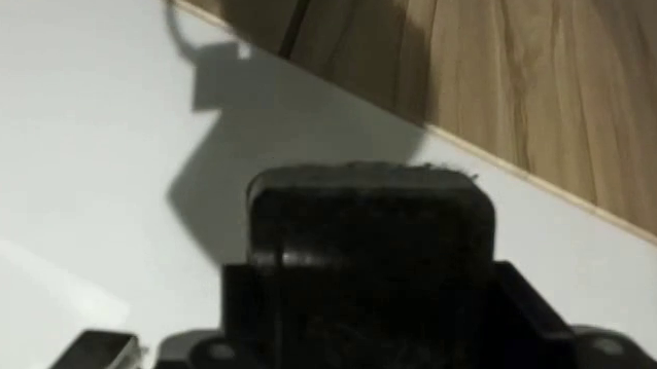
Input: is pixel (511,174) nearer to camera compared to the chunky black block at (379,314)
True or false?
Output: False
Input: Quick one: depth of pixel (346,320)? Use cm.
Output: Pixel (346,320) appears at a camera distance of 15.6 cm.
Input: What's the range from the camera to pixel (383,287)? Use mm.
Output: In this image, the depth of pixel (383,287) is roughly 158 mm.
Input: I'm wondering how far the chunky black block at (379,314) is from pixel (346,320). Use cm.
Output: Measured in 3D, the distance from pixel (346,320) to the chunky black block at (379,314) is 0.7 cm.
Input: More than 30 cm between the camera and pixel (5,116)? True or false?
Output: True
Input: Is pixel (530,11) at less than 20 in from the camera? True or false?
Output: False
